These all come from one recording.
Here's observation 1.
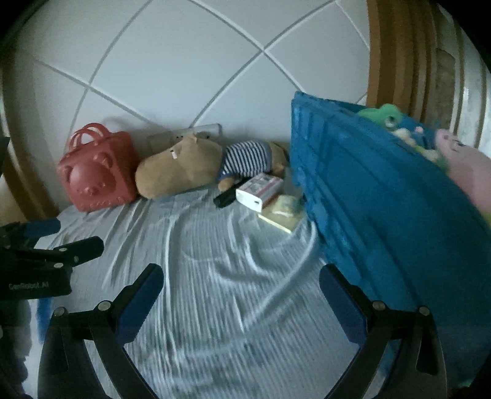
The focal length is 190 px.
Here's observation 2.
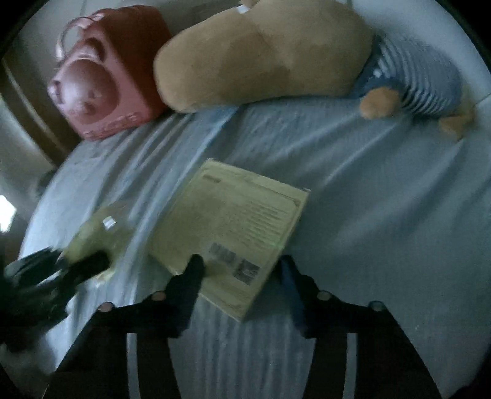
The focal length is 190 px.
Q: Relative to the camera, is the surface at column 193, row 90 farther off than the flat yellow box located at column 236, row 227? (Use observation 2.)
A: yes
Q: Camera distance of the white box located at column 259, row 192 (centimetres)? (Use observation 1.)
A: The white box located at column 259, row 192 has a depth from the camera of 49.8 cm.
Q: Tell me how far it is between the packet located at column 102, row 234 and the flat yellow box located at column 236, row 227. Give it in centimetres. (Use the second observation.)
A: In the real scene, the packet located at column 102, row 234 and the flat yellow box located at column 236, row 227 are separated by 11.4 cm, point to point.
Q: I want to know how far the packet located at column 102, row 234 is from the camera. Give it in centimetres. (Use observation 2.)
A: The packet located at column 102, row 234 lies at roughly 12.6 cm from the camera.
